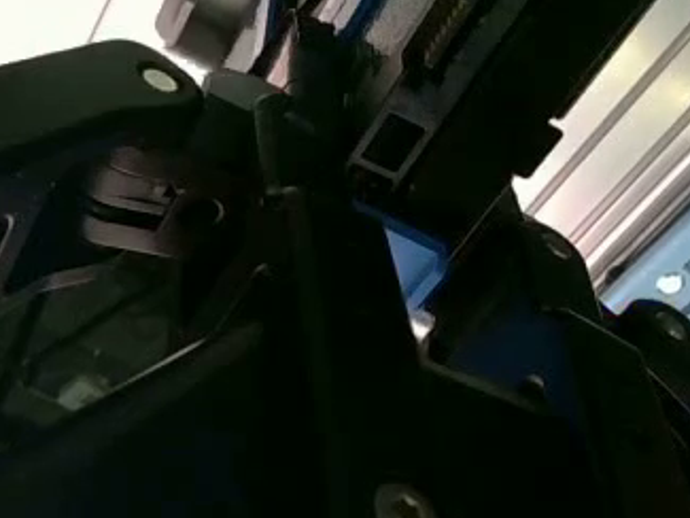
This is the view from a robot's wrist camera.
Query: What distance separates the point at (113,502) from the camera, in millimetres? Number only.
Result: 65
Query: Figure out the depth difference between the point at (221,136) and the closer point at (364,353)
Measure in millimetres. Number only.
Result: 33
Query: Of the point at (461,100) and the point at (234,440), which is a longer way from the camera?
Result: point at (461,100)
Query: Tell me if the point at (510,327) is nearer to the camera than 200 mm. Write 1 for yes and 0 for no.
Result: 1
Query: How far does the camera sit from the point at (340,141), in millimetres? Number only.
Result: 116
